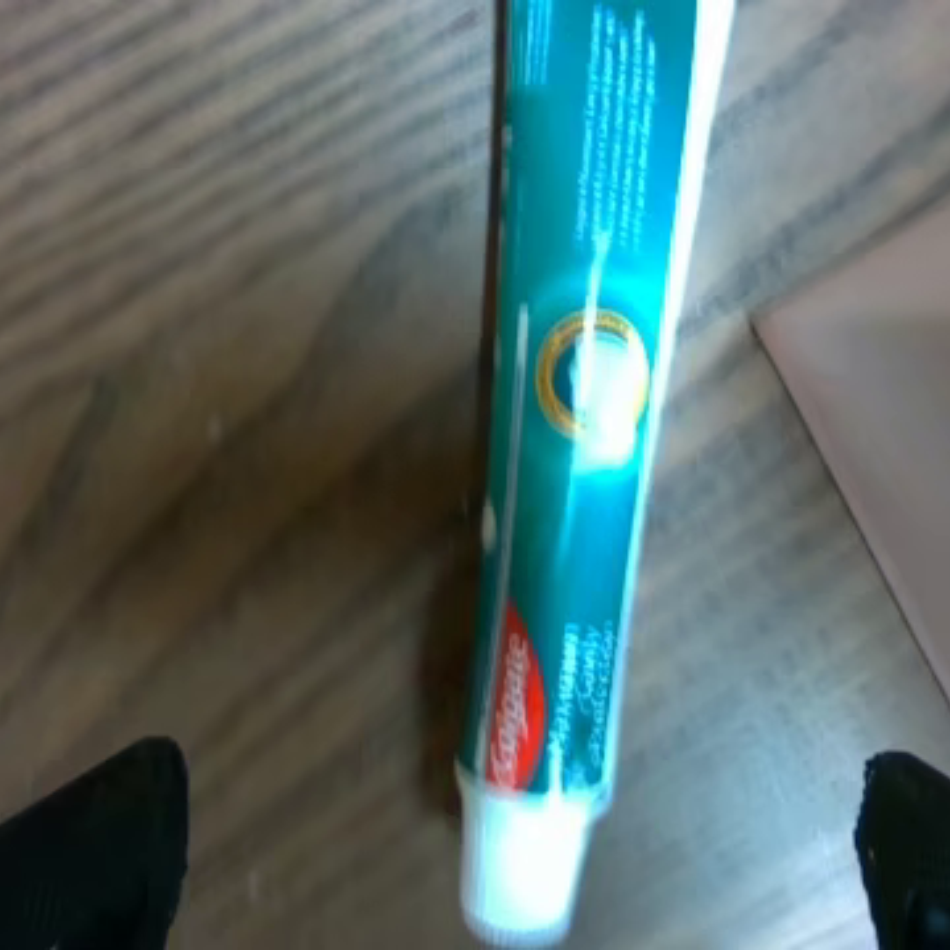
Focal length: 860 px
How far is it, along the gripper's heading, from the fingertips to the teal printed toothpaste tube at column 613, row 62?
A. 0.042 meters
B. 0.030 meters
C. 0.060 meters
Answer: A
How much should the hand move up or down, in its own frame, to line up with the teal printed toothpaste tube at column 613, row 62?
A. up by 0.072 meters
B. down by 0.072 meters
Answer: A
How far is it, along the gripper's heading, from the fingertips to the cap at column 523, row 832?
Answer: 0.014 meters
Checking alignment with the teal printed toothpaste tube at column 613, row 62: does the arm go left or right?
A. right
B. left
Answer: A
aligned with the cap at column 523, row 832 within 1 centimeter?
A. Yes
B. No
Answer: B
